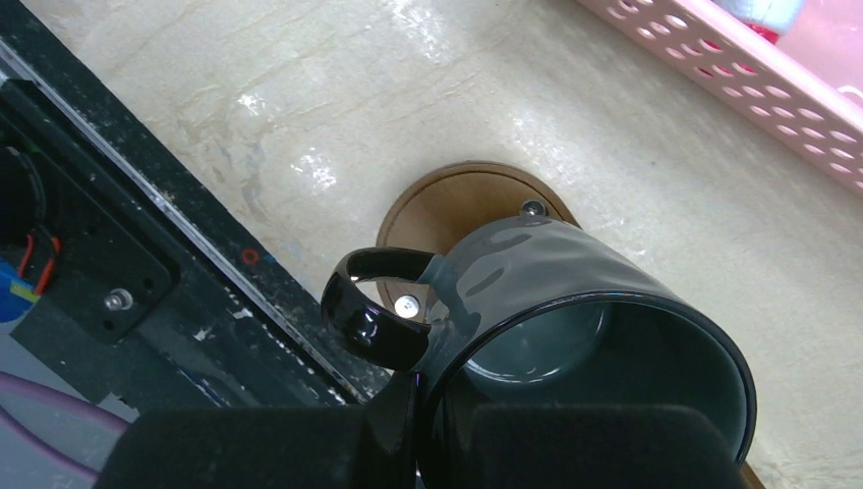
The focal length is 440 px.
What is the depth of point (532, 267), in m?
0.123
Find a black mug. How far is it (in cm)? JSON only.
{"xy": [553, 328], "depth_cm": 17.8}
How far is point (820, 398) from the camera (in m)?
0.247
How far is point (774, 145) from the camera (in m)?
0.210
